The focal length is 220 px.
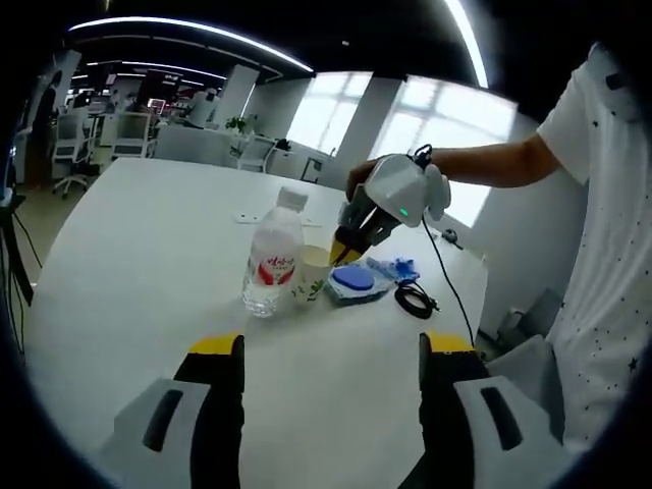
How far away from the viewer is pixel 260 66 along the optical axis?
13.226 ft

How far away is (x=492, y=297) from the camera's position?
1894 mm

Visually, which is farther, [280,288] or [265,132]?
[265,132]

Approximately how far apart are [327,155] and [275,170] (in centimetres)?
93.6

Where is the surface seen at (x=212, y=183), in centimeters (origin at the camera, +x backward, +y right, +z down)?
(-66.1, -42.7, -20.9)

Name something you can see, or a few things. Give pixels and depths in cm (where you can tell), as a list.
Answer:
- small blue wrapper (402, 267): 60.2 cm
- clear water bottle (272, 261)
- coiled black cable (413, 297)
- white table (142, 245)
- paper cup (311, 275): 30.1 cm
- blue-and-white packet (355, 280): 44.4 cm

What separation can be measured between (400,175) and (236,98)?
623.6 centimetres

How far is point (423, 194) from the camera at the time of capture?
0.211 meters

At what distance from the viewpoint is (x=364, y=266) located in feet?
1.737

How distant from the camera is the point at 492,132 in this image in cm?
180.4

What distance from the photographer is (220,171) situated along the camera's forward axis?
2.728 feet

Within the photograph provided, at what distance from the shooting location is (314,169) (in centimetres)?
339.7

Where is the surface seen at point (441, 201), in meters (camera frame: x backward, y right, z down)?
(-0.210, 0.119, -0.045)

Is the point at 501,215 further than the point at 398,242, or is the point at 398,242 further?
the point at 501,215

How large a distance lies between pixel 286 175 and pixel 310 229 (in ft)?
10.458

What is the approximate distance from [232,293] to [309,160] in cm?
328.9

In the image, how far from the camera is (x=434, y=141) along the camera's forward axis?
2.346 m

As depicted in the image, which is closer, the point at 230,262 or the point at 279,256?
the point at 279,256
